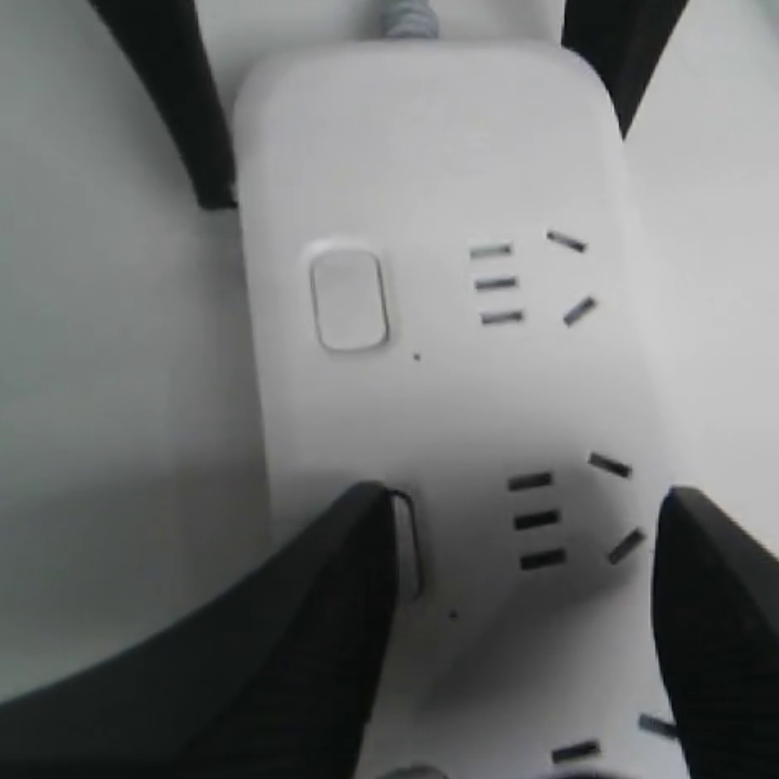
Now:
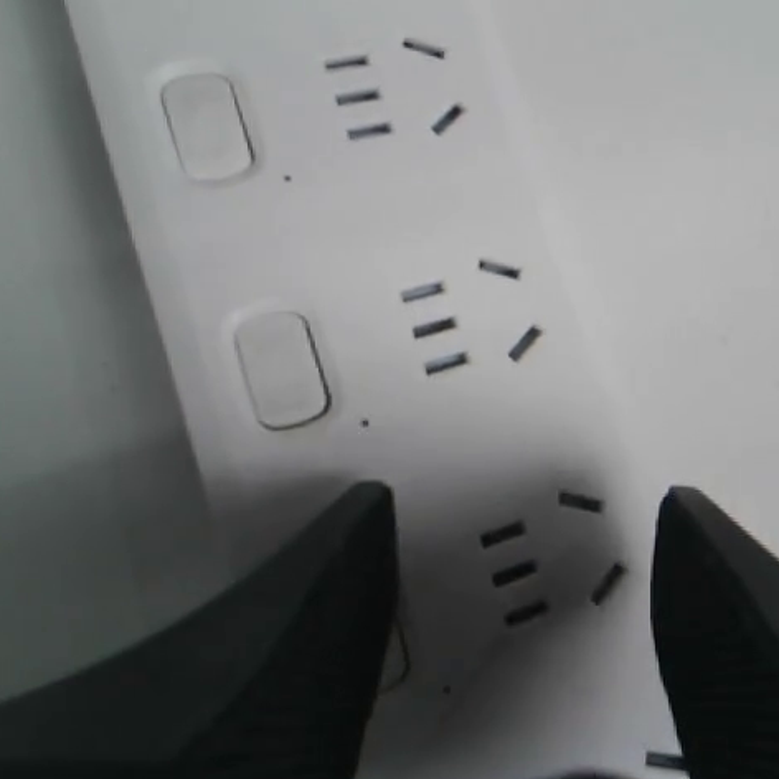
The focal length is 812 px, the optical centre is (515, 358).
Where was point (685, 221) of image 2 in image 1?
out of view
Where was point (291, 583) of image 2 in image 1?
on the gripper
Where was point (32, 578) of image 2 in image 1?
out of view
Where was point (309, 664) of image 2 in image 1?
on the gripper
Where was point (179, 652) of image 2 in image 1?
on the gripper
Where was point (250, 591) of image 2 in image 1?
on the gripper
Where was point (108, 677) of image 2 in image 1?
on the gripper
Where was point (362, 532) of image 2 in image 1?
on the gripper
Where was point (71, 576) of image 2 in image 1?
out of view
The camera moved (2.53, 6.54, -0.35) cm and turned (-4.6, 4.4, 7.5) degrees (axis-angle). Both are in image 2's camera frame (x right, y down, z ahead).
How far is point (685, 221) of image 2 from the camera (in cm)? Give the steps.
Match in image 1: out of view, so can't triangulate
Depth ≈ 17.9 cm
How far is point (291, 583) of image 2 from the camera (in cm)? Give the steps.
Match in image 1: it moves with the camera, so can't triangulate
Depth ≈ 8.6 cm
